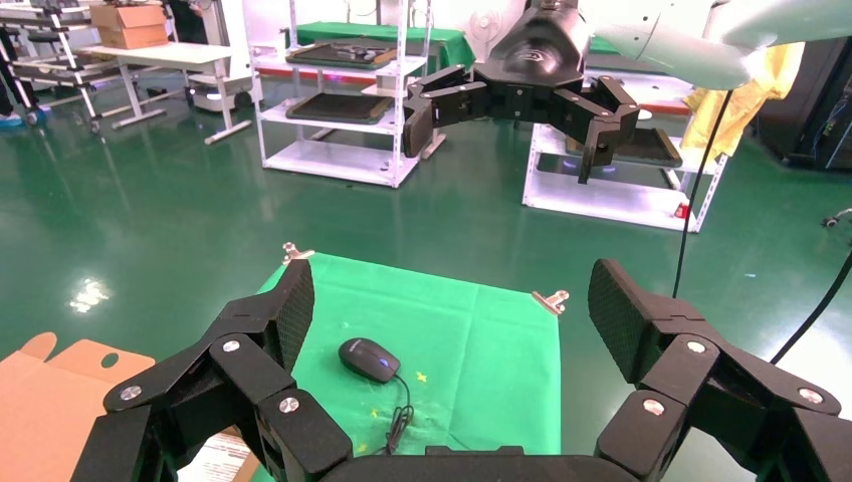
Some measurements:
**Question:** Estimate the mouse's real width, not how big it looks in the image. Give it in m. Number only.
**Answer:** 0.05

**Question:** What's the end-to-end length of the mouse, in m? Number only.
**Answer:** 0.09

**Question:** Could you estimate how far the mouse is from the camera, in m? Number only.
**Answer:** 0.67

